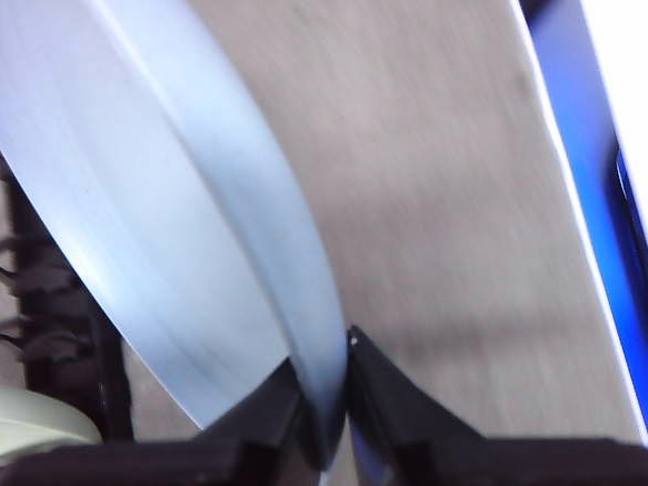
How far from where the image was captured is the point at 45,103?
0.533 ft

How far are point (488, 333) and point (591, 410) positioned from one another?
6.1 cm

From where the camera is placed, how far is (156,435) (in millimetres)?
412

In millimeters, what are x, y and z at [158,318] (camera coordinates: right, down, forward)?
(-65, 30, 202)

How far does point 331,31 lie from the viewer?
0.333m

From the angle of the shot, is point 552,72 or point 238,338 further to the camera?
point 552,72

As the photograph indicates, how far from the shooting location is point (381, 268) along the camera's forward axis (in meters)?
0.313

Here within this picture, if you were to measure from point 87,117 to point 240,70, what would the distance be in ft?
0.763

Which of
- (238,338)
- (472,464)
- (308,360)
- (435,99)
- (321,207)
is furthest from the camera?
(321,207)

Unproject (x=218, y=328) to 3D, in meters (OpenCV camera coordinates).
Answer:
(-0.038, 0.031, 0.182)

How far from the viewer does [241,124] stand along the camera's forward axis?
3.11 inches

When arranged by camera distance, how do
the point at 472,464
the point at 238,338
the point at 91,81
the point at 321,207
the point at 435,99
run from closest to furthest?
the point at 472,464 < the point at 91,81 < the point at 238,338 < the point at 435,99 < the point at 321,207

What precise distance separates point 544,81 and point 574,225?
0.258ft

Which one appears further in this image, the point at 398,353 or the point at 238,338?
the point at 398,353

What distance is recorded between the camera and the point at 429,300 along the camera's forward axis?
11.68 inches

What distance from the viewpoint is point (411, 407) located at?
3.46 inches

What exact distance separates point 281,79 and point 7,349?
35.6 centimetres

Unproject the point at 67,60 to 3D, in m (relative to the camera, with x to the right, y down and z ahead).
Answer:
(-0.073, -0.052, 0.146)

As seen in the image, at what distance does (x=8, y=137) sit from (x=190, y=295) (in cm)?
8.2

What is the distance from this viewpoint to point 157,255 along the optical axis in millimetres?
184

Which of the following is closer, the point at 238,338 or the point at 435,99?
the point at 238,338

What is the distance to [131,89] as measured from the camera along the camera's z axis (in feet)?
0.451

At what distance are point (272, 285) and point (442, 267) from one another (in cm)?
22.7
